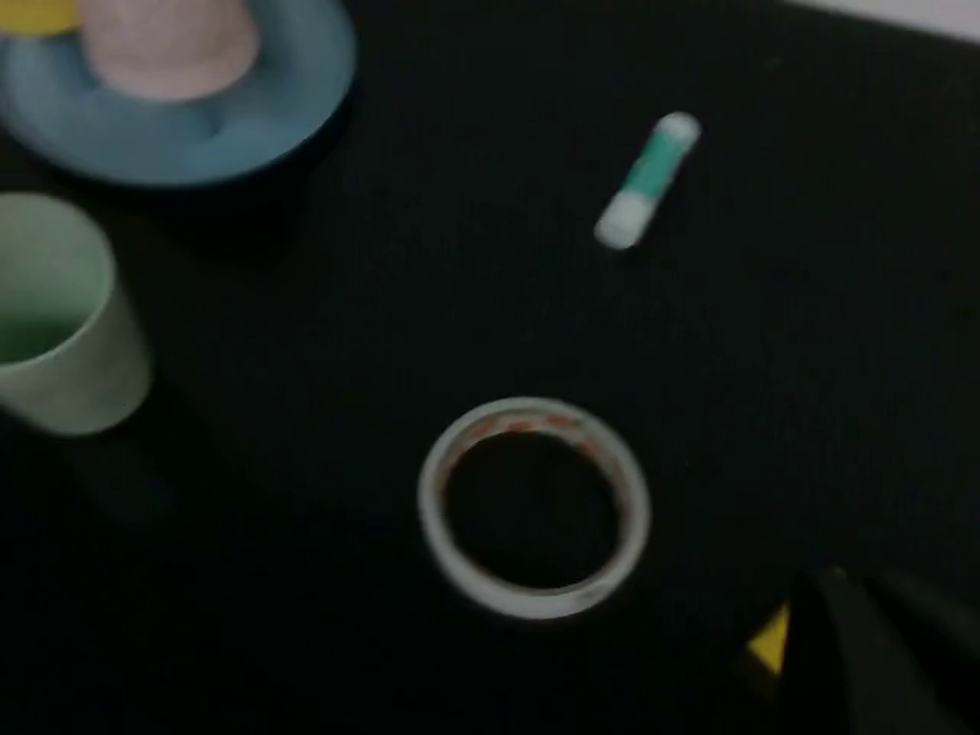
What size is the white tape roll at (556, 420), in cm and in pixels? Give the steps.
True size ≈ 9.8 cm
Opposite edges: (420, 509), (650, 509)
Size in pixels = 650 - 420 = 230 px
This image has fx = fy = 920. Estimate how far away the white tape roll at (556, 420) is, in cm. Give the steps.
Distance from the camera = focal length · true size / size in pixels = 920 · 9.8 / 230 = 39.2 cm
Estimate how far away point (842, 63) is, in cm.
55.2
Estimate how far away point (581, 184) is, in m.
0.498
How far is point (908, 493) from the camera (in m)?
0.424
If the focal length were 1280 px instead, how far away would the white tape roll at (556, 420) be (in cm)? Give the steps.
Distance from the camera = focal length · true size / size in pixels = 1280 · 9.8 / 230 = 54.5 cm
